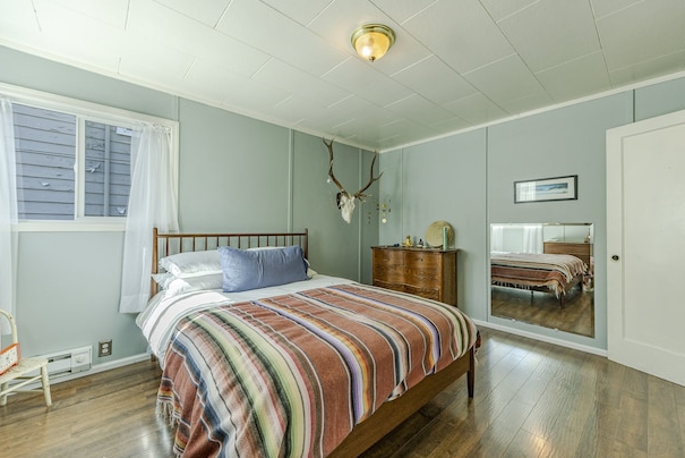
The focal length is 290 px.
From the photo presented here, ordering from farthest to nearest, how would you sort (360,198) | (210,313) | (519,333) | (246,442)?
(360,198) > (519,333) > (210,313) > (246,442)

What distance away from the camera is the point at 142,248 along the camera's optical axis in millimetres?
2669

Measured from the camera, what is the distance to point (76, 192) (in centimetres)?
247

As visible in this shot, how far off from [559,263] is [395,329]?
102 inches

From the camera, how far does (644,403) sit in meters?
2.04

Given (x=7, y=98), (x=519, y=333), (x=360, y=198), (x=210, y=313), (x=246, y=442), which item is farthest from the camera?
(x=360, y=198)

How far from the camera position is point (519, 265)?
11.3ft

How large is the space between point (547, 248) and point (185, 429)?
11.9ft

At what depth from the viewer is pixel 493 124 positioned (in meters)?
3.60

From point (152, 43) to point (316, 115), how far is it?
1.70 m

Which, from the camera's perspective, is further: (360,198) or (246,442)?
(360,198)

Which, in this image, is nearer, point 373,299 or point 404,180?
point 373,299

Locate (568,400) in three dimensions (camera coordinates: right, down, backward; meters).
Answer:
(1.64, 1.24, -2.08)

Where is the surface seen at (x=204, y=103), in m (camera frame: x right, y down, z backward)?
(-1.46, -1.33, -3.07)

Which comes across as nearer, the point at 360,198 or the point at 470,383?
the point at 470,383

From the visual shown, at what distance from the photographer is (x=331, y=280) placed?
3003 mm

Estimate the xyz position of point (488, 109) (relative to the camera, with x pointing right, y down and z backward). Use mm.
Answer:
(1667, -1360, -3228)

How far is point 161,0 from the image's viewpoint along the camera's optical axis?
5.68 ft

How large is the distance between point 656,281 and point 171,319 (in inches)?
153

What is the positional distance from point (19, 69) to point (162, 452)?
2.90 metres

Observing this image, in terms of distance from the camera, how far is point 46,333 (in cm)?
236

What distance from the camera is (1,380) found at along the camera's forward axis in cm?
182

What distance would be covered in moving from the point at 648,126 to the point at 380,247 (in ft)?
9.98
